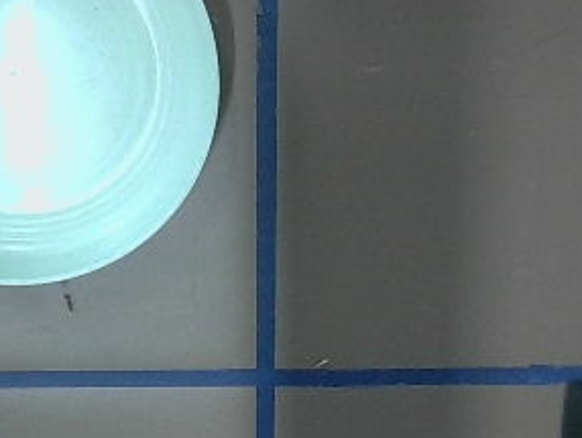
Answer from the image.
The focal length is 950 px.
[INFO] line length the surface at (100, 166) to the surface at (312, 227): 10.9 cm
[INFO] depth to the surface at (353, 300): 49.4 cm
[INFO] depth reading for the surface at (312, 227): 47.9 cm
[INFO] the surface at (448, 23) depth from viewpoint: 44.8 cm
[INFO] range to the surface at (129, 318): 49.0 cm
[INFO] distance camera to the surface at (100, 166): 45.3 cm
